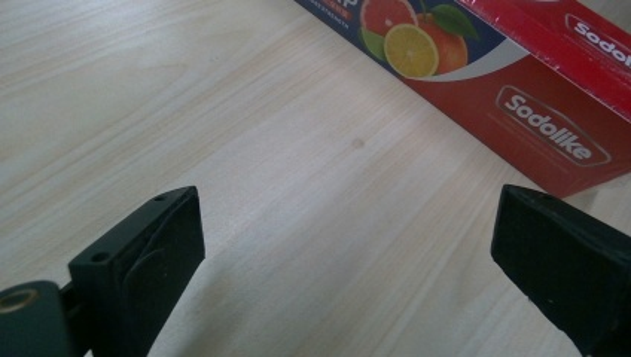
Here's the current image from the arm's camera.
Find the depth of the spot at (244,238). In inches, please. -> The camera is 5.1 in from the spot at (244,238).
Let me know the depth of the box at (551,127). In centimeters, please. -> Roughly 14.5 cm.
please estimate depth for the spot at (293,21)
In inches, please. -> 7.3 in, roughly.
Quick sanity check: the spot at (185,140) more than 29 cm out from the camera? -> no
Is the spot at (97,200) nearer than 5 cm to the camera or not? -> no
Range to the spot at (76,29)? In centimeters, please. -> Around 15.7 cm.
